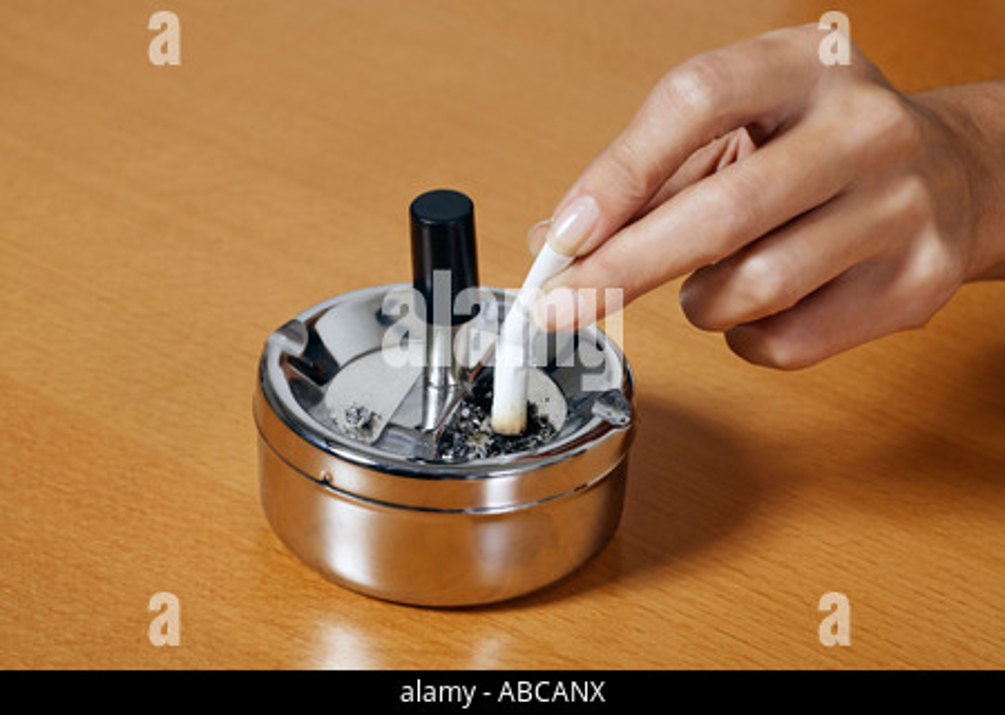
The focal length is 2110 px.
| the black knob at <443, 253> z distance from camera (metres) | 0.534 |
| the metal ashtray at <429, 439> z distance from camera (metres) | 0.525 |
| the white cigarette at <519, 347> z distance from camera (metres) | 0.525 |
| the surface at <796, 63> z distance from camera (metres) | 0.526 |
